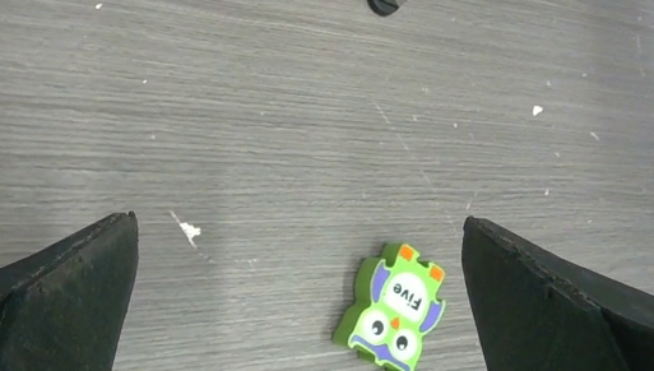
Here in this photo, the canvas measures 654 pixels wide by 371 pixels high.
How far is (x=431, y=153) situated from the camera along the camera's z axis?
1.217 feet

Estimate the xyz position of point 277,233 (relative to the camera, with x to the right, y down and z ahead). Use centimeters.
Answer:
(-2.9, 2.7, 31.3)

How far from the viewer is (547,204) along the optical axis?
416mm

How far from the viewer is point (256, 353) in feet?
0.985

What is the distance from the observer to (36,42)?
0.264 metres

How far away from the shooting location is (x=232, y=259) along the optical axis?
0.983 ft

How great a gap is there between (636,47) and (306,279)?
1.237 feet

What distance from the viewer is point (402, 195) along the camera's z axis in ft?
1.167

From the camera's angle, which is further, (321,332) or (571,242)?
(571,242)

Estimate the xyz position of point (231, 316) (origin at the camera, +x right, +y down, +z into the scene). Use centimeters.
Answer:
(-5.2, 7.0, 29.6)

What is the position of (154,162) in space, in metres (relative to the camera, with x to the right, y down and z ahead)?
(-0.091, -0.012, 0.286)

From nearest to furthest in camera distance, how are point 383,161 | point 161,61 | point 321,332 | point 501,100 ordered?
point 161,61 < point 321,332 < point 383,161 < point 501,100

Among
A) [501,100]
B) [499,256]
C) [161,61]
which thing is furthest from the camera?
[501,100]

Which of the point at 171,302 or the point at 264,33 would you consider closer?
the point at 171,302

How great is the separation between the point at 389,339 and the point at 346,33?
18.9cm

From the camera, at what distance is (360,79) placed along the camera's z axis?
1.151ft

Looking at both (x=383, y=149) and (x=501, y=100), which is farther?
(x=501, y=100)

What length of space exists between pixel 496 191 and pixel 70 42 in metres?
0.288

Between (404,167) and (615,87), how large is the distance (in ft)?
0.768

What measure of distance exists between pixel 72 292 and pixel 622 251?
448mm

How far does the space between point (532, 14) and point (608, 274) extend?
212mm

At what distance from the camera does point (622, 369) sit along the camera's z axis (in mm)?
77

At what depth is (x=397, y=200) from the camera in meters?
0.354
